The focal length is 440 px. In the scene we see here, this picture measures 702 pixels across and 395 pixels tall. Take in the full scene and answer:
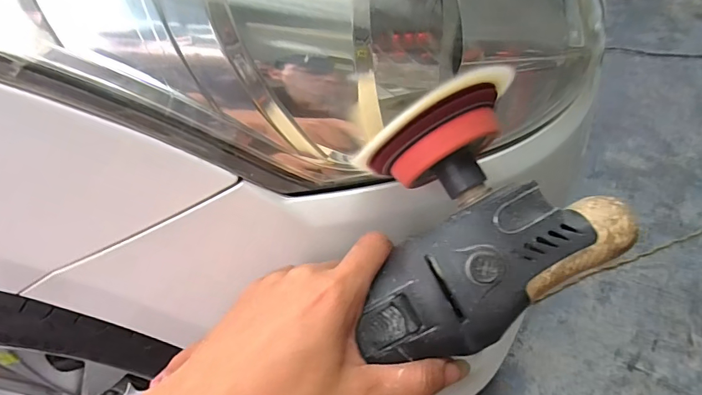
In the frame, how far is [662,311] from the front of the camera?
0.93 m

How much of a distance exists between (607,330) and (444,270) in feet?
2.84

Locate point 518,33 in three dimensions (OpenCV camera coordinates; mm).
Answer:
(216, -211, 564)

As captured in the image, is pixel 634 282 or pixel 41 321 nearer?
pixel 41 321

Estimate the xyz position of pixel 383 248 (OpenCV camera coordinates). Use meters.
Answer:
(0.020, 0.031, 0.265)

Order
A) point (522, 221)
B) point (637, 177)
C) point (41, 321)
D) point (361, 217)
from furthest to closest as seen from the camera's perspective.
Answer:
point (637, 177) → point (41, 321) → point (361, 217) → point (522, 221)

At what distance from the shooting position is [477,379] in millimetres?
611

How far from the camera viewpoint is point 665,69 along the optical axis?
1531 mm

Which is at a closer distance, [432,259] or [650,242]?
[432,259]

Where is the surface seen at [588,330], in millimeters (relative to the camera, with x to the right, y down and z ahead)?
(498, 278, 921)

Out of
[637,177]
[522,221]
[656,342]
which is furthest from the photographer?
[637,177]

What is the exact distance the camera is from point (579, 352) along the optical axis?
0.89 m

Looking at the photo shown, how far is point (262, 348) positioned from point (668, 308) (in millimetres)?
1025

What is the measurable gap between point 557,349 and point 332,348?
0.83 metres

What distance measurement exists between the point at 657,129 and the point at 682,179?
0.22 metres

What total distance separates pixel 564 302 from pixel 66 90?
0.99 m

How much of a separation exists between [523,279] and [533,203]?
1.63 inches

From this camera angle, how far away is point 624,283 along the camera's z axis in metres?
0.98

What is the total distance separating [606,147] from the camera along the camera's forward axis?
1.30 m

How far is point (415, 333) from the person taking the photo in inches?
9.25

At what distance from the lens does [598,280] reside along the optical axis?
99.0cm

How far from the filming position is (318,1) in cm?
29.4

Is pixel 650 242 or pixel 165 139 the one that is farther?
pixel 650 242
